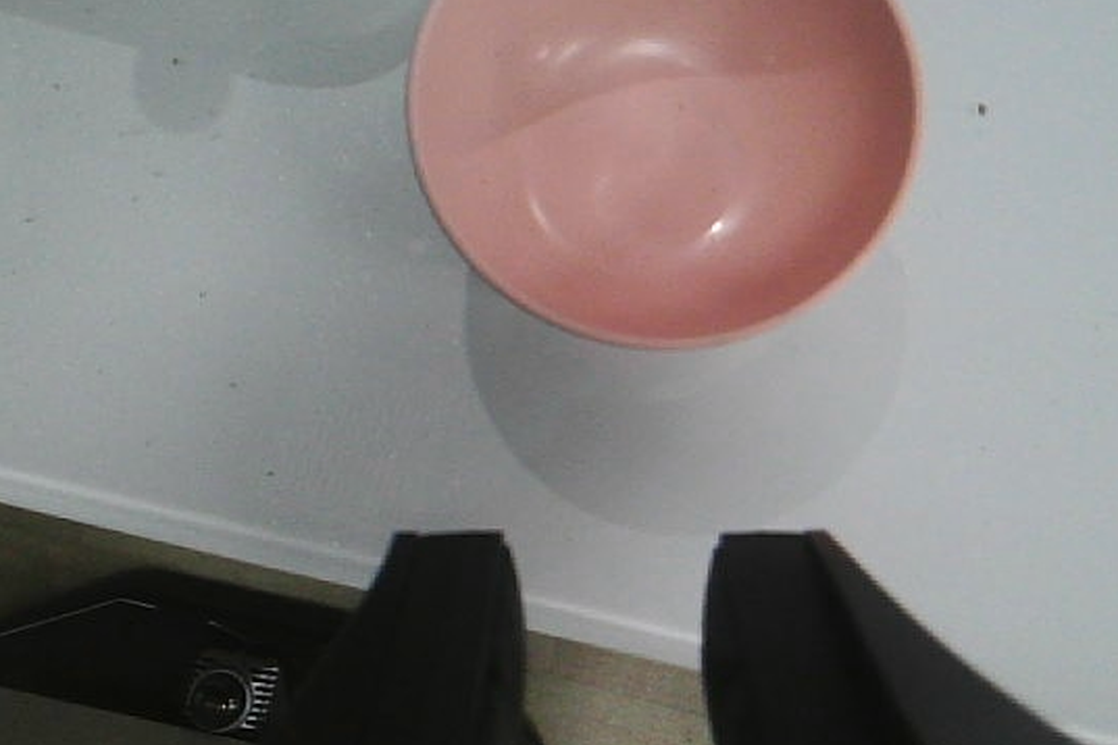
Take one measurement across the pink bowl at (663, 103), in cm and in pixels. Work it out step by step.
Actual span ≈ 13.4 cm
Edges: (409, 107), (917, 107)
Span in pixels = 917 - 409 = 508 px
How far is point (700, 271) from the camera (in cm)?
31.1
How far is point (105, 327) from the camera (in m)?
0.312
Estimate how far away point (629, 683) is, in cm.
103.0
